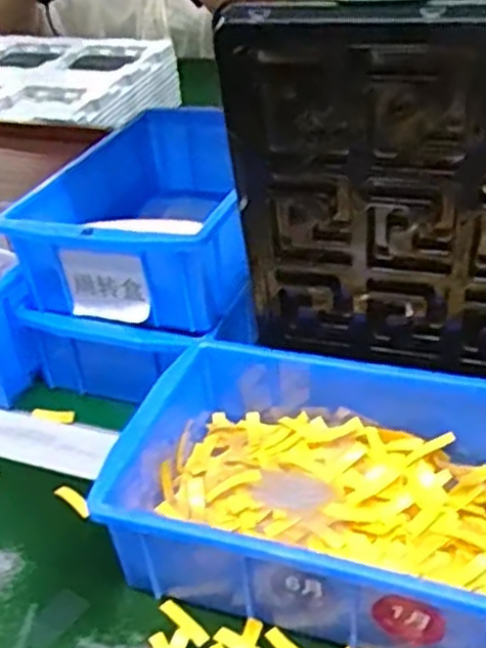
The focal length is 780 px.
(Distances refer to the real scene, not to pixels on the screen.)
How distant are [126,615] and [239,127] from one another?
0.748 ft

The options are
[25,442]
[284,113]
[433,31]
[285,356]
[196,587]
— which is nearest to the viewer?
[433,31]

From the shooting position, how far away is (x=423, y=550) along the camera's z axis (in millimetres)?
344

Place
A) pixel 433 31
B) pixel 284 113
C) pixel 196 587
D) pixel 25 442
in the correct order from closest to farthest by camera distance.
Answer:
pixel 433 31 < pixel 284 113 < pixel 196 587 < pixel 25 442

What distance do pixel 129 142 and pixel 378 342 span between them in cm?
25.5

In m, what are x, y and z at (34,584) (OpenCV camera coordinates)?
(-0.105, 0.131, 0.375)

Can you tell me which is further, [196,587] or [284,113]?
[196,587]

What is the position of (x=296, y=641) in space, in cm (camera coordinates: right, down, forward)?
(2.4, 14.3, 33.7)

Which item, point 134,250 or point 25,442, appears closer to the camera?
point 134,250

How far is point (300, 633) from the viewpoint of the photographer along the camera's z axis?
339 millimetres

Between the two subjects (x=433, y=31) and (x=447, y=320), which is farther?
(x=447, y=320)

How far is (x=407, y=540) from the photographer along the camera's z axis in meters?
0.35

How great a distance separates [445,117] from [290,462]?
0.588 ft

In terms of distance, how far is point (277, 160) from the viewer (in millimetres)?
350

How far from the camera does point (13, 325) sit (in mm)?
481

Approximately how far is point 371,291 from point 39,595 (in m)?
0.22

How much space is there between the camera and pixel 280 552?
0.31 meters

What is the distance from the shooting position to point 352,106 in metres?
0.32

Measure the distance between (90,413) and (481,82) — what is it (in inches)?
11.77

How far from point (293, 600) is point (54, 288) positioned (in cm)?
23.4

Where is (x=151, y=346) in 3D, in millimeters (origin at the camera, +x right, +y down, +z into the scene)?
(-53, 13, 448)

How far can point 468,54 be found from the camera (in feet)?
0.94

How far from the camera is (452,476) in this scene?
0.38 m
